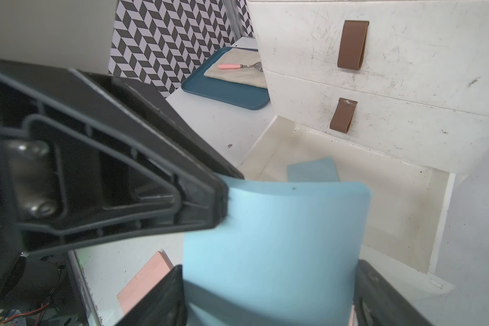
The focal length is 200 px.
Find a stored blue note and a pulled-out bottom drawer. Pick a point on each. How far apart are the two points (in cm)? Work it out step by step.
Stored blue note: pixel (312, 169), depth ≈ 33.4 cm
Pulled-out bottom drawer: pixel (389, 191), depth ≈ 28.5 cm
Offset across the image ≈ 9.8 cm
Depth offset = 33.4 - 28.5 = 4.9 cm
Distance = √(offset across the image² + depth offset²) = √(9.8² + 4.9²) = 11.0 cm
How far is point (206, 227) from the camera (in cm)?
6.7
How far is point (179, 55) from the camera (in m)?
0.613
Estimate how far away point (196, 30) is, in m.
0.622
